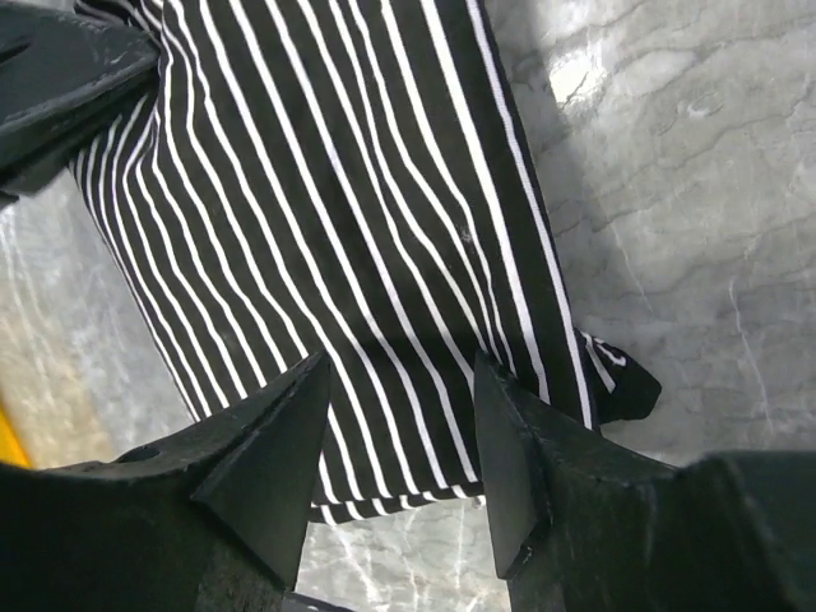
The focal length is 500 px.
Lateral offset direction of the striped fabric at x=321, y=185 relative to the TCP: left or right?
Left
Distance from the jaw tips to the striped fabric at x=321, y=185 along the approach axis, in centimetres?
5.0 cm
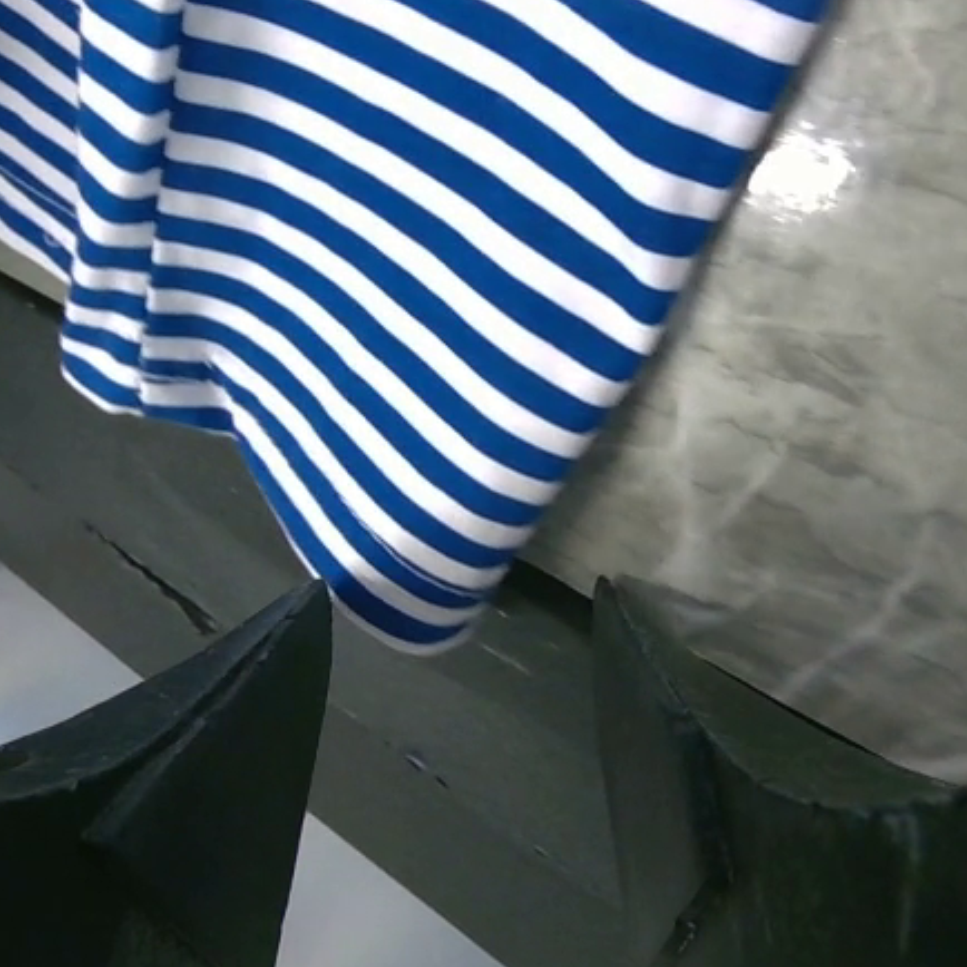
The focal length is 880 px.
Lateral offset direction of the striped cloth at x=375, y=223 relative to the TCP: left or right?
Left
Distance from the jaw tips to the striped cloth at x=375, y=223 along the approach axis, in centimetres?
3.4 cm
